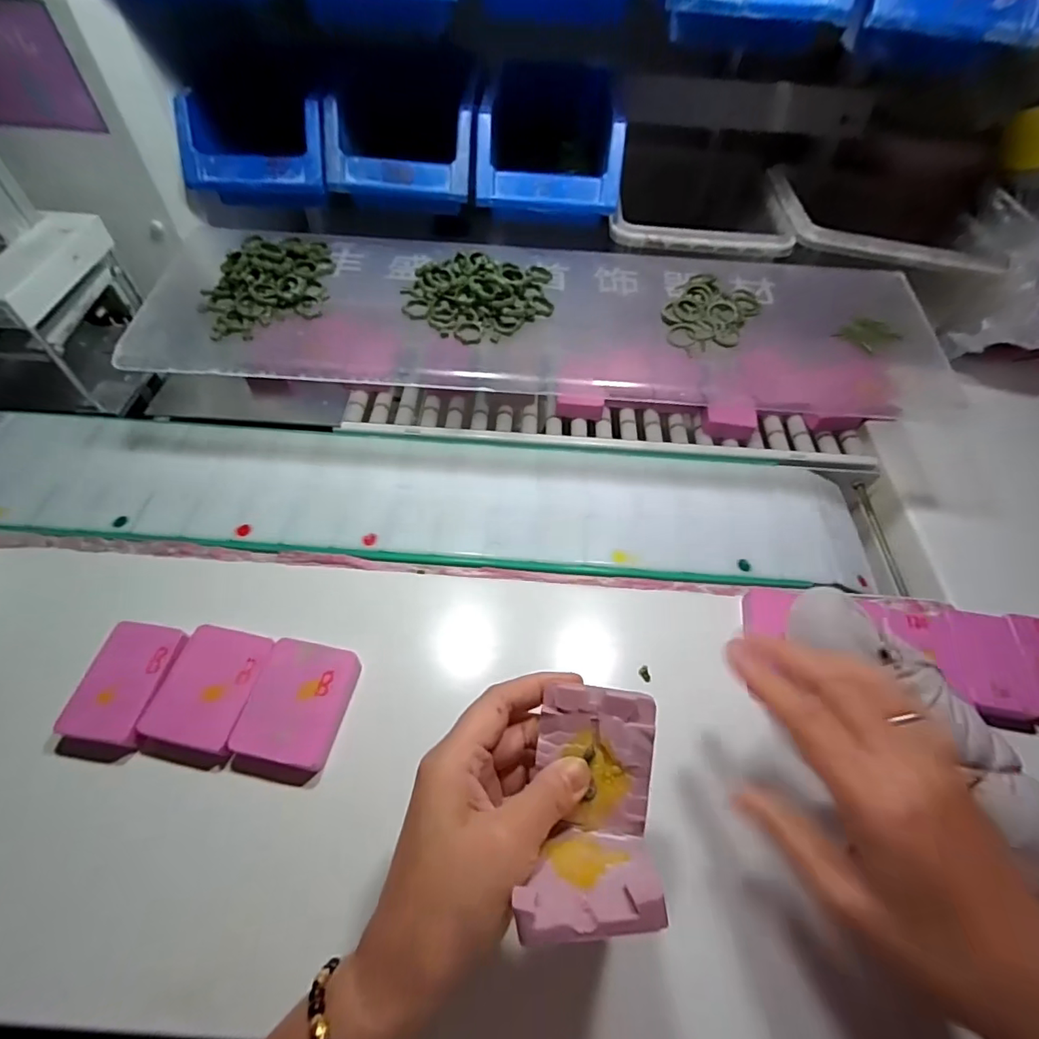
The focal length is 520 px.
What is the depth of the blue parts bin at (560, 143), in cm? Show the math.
Edges: (550, 63), (550, 222)
Real size ≈ 15.1 cm
Size in pixels = 222 − 63 = 159 px
Depth = focal length × real size / size in pixels = 520 × 15.1 / 159 = 49.4 cm
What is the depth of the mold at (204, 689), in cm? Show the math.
Edges: (227, 628), (175, 761)
Real size ≈ 9.0 cm
Size in pixels = √((227 − 175)² + (761 − 628)²) = 143 px
Depth = focal length × real size / size in pixels = 520 × 9.0 / 143 = 32.7 cm
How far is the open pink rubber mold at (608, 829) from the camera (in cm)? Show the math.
Edges: (574, 686), (589, 942)
Real size ≈ 11.3 cm
Size in pixels = √((589 − 574)² + (942 − 686)²) = 256 px
Depth = focal length × real size / size in pixels = 520 × 11.3 / 256 = 23.0 cm
